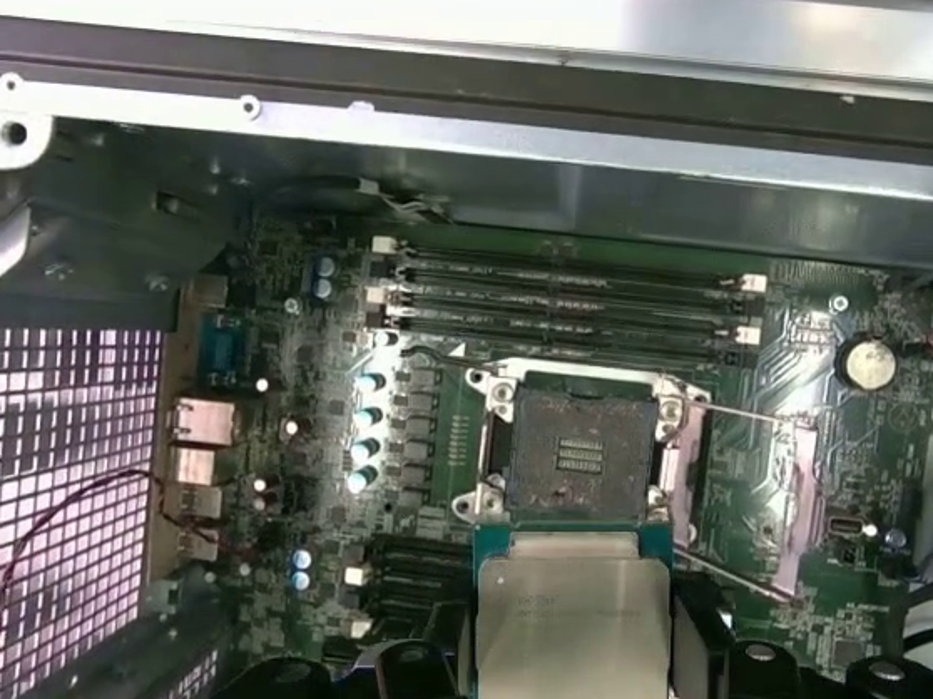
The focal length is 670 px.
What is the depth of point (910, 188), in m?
0.127
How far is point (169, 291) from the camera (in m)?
0.229
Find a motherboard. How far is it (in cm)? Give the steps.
Location: (753, 390)
Opposite edges: (232, 437), (920, 479)
Size in the image = √((920 − 232)² + (479 − 437)²) = 689 px
True size ≈ 28.7 cm
Distance = focal length × true size ÷ size in the image = 670 × 28.7 ÷ 689 = 27.9 cm
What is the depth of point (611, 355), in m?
0.279
